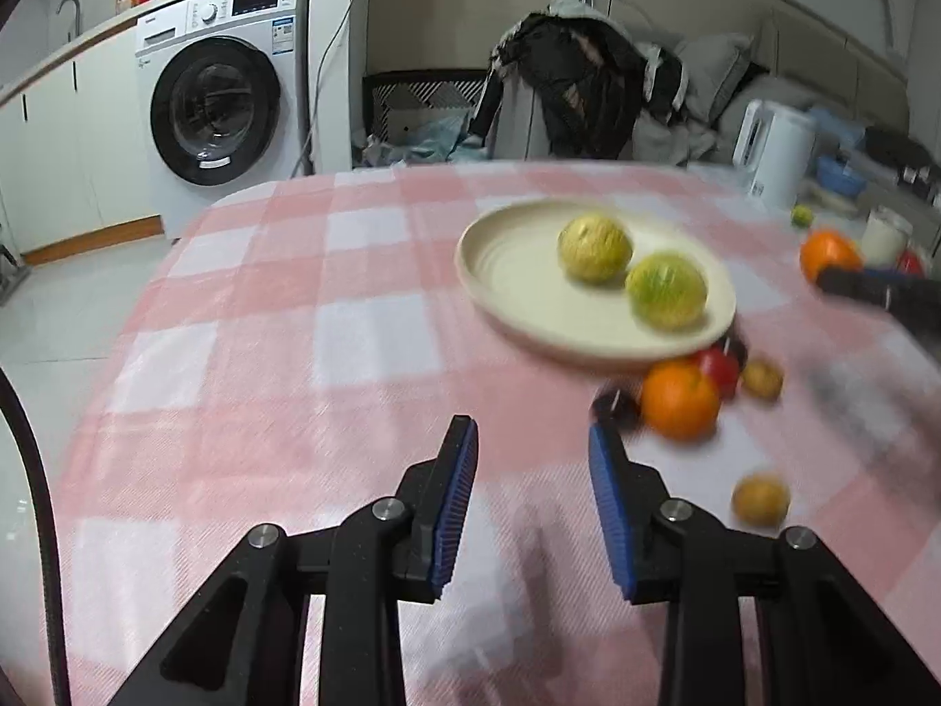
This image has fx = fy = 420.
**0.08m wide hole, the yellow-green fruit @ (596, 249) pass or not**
Yes

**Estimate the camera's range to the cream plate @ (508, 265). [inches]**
12.3

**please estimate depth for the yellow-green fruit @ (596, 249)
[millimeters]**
280

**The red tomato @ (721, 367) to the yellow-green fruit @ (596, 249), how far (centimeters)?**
11.5

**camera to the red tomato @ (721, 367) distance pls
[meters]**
0.220

